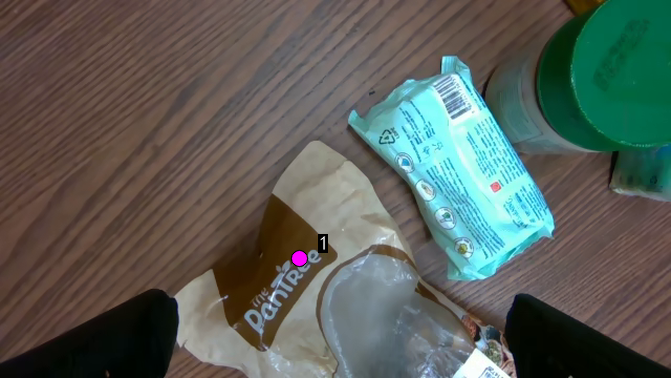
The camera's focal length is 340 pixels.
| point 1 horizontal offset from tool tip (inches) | left by 0.8 |
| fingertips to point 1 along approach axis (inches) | 3.2 |
